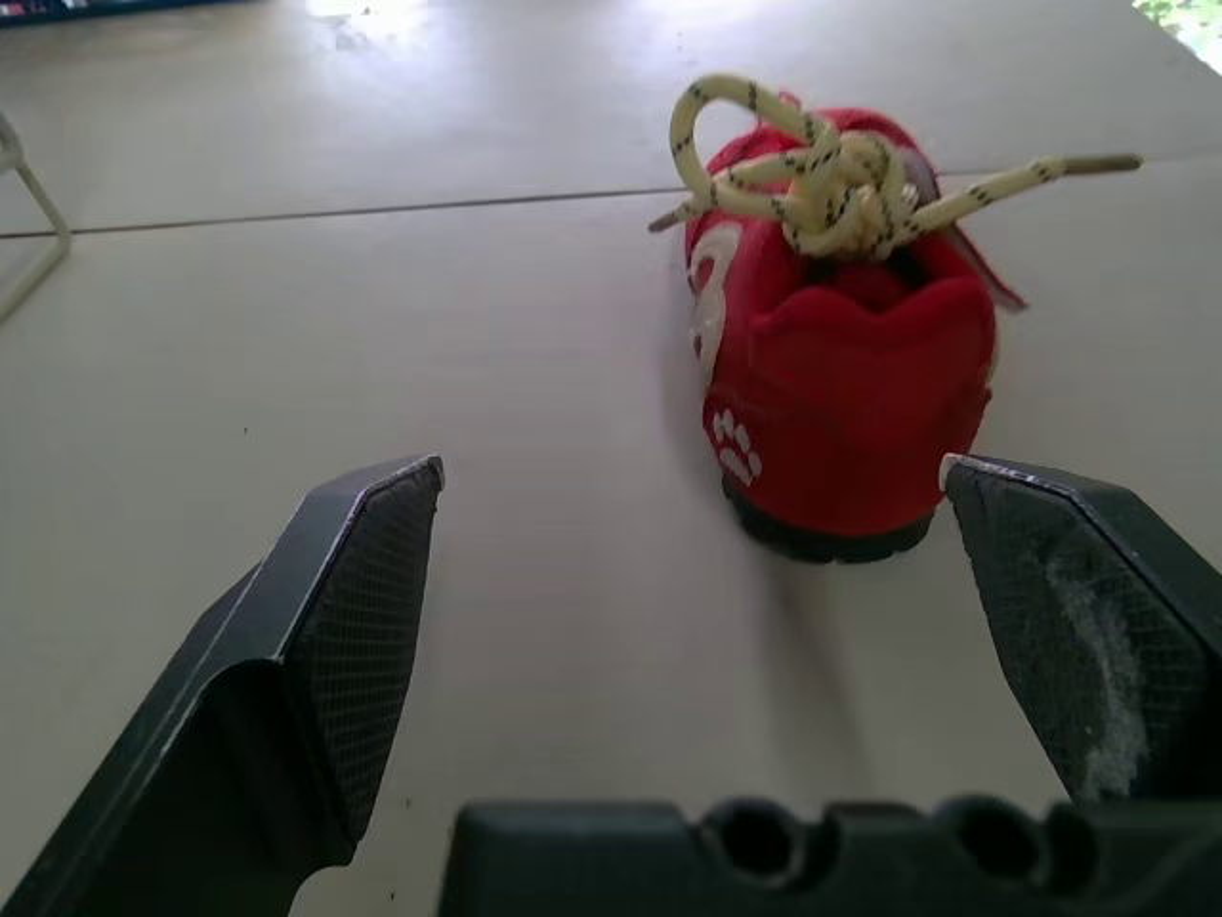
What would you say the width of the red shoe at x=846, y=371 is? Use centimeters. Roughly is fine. That'd be about 6 centimeters.
